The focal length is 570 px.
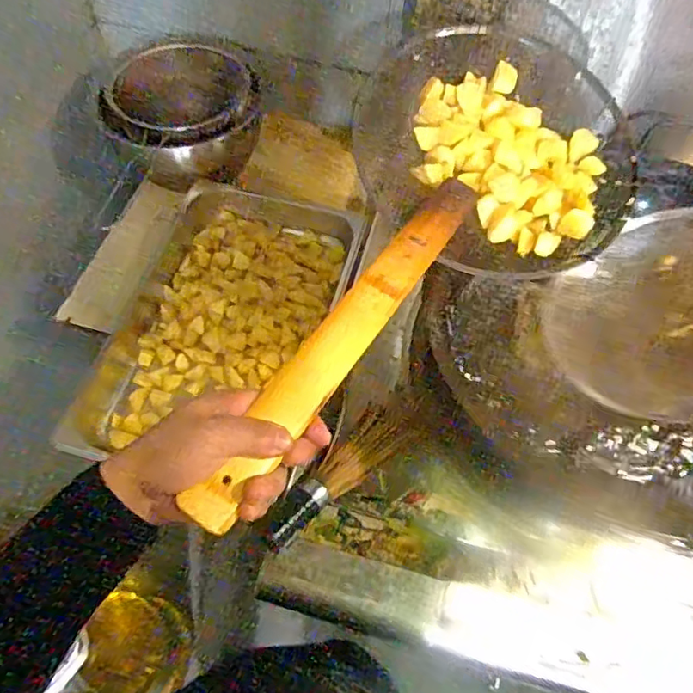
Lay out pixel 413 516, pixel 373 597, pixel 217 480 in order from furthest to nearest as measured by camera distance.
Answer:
1. pixel 413 516
2. pixel 373 597
3. pixel 217 480

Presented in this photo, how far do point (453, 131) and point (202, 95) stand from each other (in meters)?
0.64

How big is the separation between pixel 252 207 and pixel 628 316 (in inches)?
26.77

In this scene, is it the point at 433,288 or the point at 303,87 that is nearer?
the point at 433,288

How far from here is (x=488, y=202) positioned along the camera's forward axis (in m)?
0.57

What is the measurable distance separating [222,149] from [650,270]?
2.532 feet

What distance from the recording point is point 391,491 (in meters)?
0.79

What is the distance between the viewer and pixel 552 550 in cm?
74.5

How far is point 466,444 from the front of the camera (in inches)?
31.08

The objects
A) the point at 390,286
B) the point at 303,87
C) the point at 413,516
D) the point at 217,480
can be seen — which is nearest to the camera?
the point at 217,480

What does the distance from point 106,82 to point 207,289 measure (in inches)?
15.30

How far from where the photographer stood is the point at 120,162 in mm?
1009

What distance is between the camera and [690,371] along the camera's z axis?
2.252ft

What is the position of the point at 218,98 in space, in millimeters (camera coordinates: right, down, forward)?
(-239, -464, 1059)

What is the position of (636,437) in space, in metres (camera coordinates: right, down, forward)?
(0.361, 0.113, 0.705)

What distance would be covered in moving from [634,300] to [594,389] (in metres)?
0.12

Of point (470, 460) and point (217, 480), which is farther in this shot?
point (470, 460)

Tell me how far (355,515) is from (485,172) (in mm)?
473

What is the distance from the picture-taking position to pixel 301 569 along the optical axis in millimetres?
749

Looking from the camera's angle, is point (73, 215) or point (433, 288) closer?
point (433, 288)

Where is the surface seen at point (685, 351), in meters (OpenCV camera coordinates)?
(0.415, 0.006, 0.692)

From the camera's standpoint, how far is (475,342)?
31.02 inches

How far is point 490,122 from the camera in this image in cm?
59.9
